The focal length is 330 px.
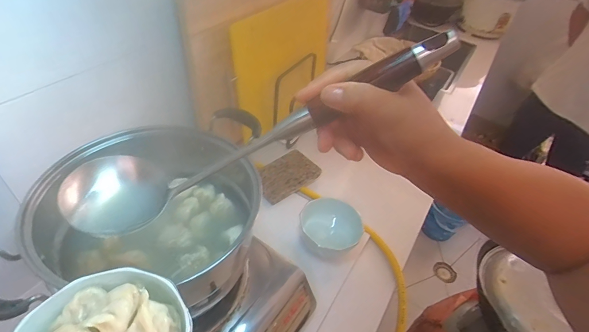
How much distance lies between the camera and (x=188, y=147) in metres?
0.564

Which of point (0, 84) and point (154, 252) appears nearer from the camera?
point (154, 252)

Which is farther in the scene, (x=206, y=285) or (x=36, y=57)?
(x=36, y=57)

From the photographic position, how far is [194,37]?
746 mm

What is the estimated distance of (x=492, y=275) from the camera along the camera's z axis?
0.810 meters

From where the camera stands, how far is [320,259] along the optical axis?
74.7 cm

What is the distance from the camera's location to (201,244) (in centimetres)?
51.5

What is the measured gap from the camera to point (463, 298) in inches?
42.63

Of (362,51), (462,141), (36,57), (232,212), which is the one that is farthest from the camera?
(362,51)

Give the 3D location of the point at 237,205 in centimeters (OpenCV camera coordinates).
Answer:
(-9.9, 6.8, 57.9)

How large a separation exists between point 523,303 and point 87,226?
2.860ft

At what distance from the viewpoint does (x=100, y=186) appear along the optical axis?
0.325 metres

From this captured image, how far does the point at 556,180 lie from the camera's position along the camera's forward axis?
0.310 metres

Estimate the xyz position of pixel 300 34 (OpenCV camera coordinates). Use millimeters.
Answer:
(19, -412, 1045)

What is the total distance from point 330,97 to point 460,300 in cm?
108.7

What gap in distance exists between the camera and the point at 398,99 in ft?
0.821

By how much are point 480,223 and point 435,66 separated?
1.049m

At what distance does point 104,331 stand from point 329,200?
572 mm

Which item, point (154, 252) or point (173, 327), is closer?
point (173, 327)

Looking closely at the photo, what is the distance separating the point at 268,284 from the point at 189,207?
0.201 meters

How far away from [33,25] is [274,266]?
0.995 m

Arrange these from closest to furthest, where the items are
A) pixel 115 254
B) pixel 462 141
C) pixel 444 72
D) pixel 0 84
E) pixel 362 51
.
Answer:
pixel 462 141, pixel 115 254, pixel 0 84, pixel 362 51, pixel 444 72

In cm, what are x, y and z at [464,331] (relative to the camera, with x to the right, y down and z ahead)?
(49.4, 48.0, 97.2)
